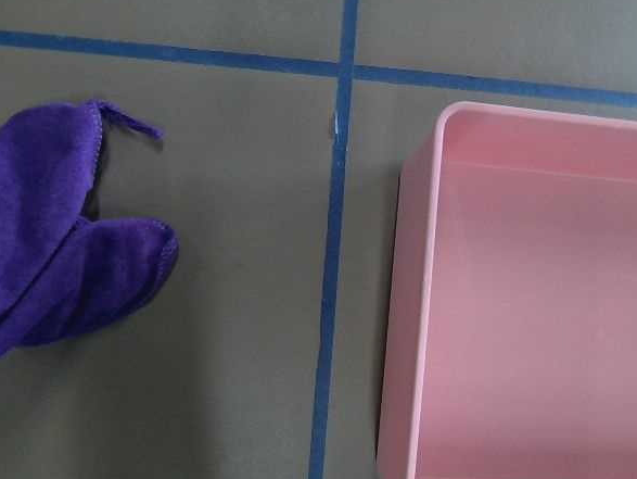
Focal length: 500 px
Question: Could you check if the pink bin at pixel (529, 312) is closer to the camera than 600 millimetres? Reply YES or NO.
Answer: YES

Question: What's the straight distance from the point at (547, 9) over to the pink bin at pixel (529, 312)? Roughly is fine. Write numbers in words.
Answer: two hundred fourteen millimetres

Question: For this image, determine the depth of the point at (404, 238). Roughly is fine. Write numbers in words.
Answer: three hundred ten millimetres

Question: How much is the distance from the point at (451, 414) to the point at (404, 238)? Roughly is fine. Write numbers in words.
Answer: one hundred thirty-five millimetres

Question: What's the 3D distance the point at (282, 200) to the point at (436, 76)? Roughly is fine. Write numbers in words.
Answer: one hundred thirty-seven millimetres

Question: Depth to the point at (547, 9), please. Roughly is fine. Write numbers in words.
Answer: three hundred fifty-eight millimetres

